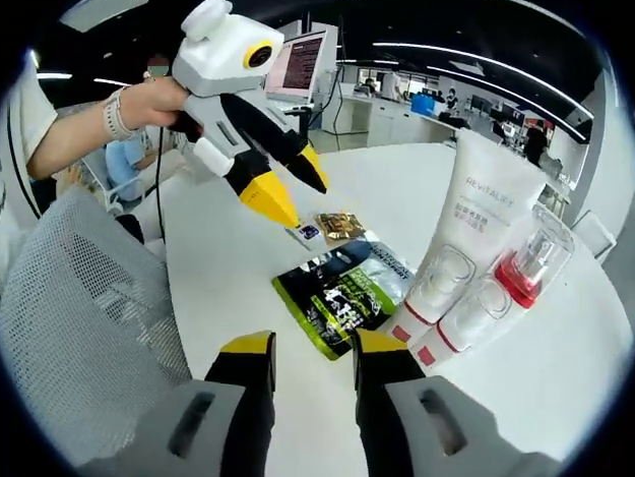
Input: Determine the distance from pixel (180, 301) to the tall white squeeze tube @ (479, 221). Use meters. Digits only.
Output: 0.287
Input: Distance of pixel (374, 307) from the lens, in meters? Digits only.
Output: 0.214
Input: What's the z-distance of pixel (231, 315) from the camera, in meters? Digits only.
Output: 0.201
